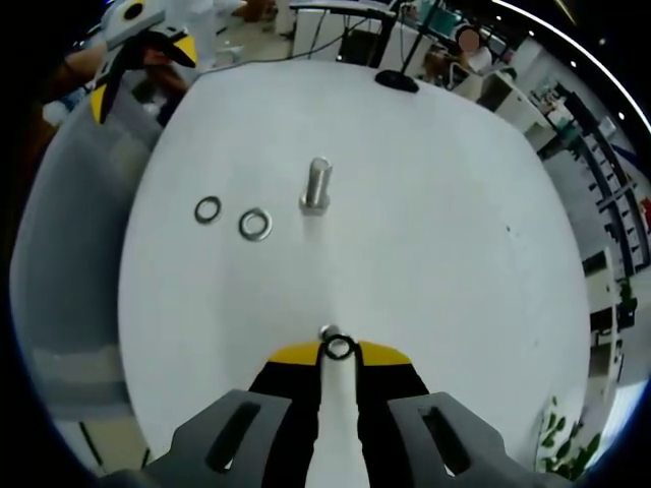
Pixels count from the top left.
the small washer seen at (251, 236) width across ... 1.4 inches
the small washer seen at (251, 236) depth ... 8.2 inches
